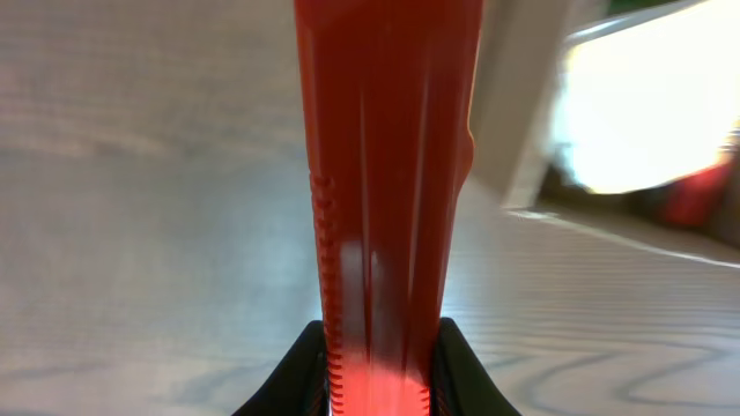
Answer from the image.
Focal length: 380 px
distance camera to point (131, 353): 31.7 cm
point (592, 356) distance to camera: 34.7 cm
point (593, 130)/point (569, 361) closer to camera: point (593, 130)
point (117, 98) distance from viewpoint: 26.1 cm
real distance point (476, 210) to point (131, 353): 31.4 cm
